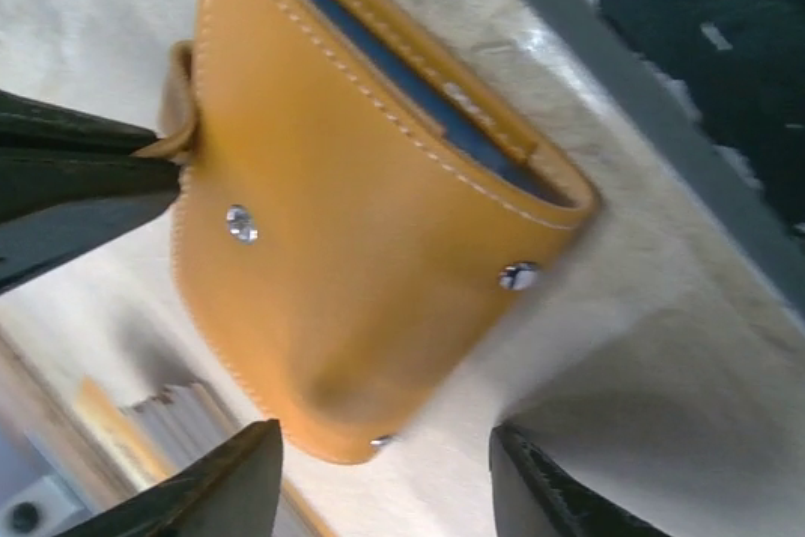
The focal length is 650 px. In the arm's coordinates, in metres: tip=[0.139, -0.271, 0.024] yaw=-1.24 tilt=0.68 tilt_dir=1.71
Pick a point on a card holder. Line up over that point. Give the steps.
Card holder: pixel (381, 206)
Going straight down, the gripper lands at: (395, 428)
Error right in the image ≈ -0.001 m
Error up in the image ≈ 0.059 m
Image right, in the arm's axes = (cos(yaw), sin(yaw)) = (cos(-1.24), sin(-1.24)) = (0.325, -0.946)
Image up, in the arm's axes = (-sin(yaw), cos(yaw)) = (0.946, 0.325)
Move = error right × image right + error up × image up = -0.001 × (0.325, -0.946) + 0.059 × (0.946, 0.325) = (0.055, 0.020) m
Target = tip + move = (0.139, -0.271) + (0.055, 0.020) = (0.194, -0.251) m
Length of the move = √(0.055² + 0.020²) = 0.059 m
Already lined up (within 0.02 m)? 0.059 ≥ 0.02, so no
